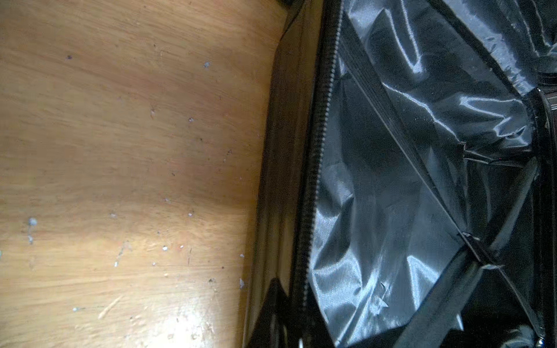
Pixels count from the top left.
Operator: How should the jaws travel relative to themselves to get to the black zipper track at (304, 253) (cm)?
Robot: 0.8 cm right / 3.2 cm up / 1.1 cm back.
